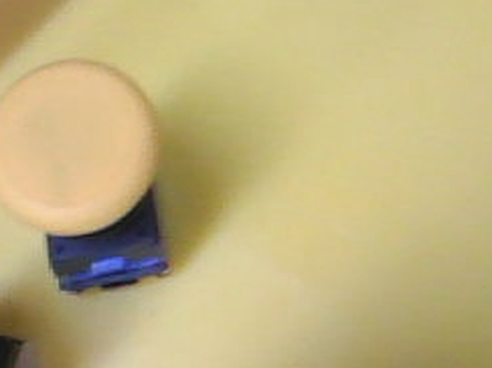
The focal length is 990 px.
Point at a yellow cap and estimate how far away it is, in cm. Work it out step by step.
Pixel: (71, 142)
Edge pixels: (71, 61), (71, 233)
Span in the image = 233 - 61 = 172 px
Actual span ≈ 3.8 cm
Distance from the camera = focal length · actual span / span in the image = 990 · 3.8 / 172 = 21.9 cm
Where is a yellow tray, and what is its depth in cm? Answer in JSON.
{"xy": [476, 168], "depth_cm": 27.6}
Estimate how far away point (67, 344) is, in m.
0.28
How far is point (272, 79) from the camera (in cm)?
28.8
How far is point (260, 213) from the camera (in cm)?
28.0
